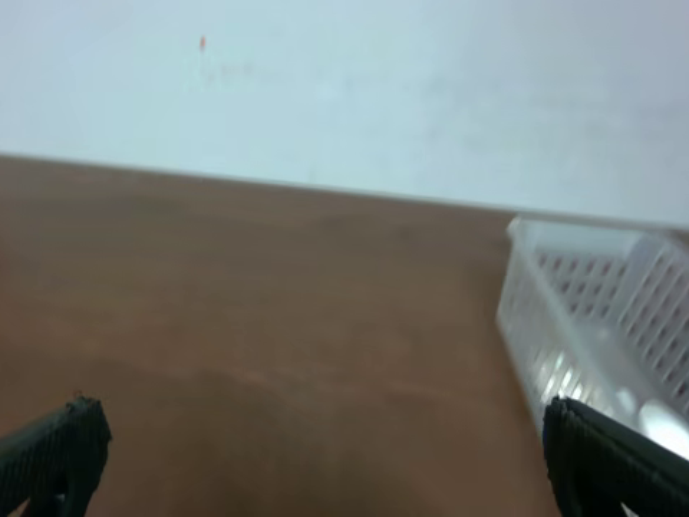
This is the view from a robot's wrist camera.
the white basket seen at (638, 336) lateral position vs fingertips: 0.26 meters to the right
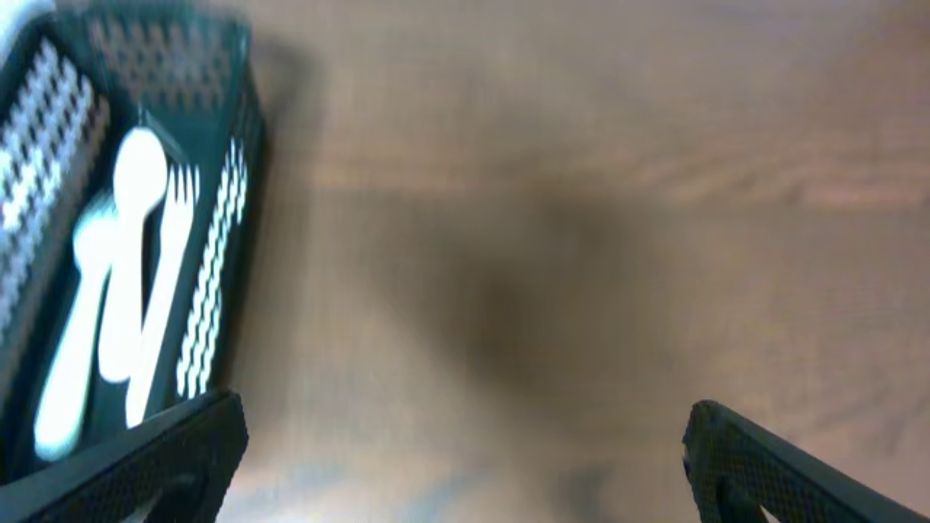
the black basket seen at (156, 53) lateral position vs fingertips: 0.20 meters to the left
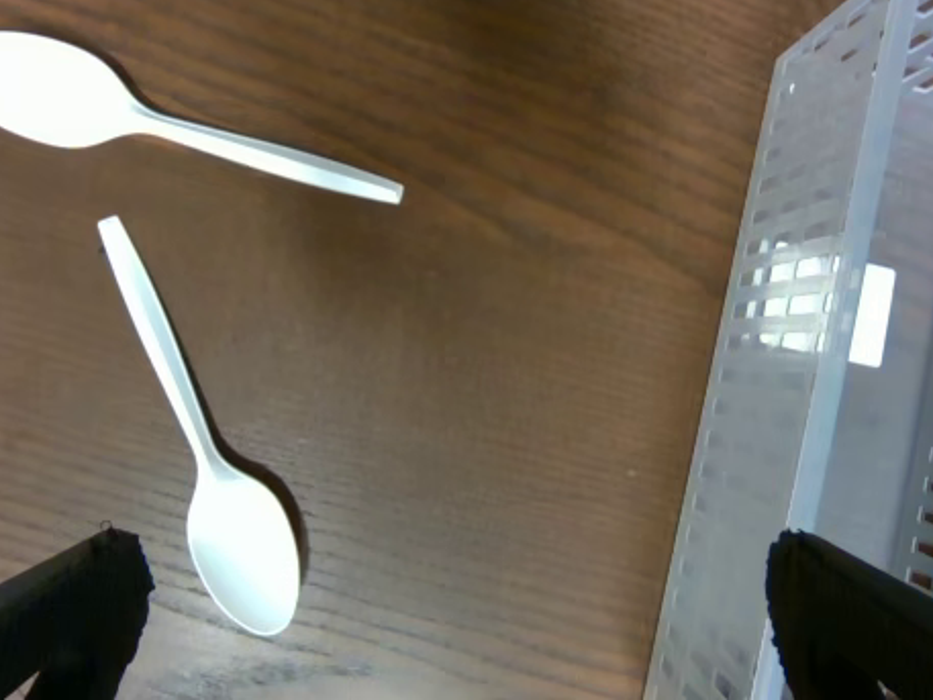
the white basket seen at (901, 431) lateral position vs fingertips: 0.21 meters to the right
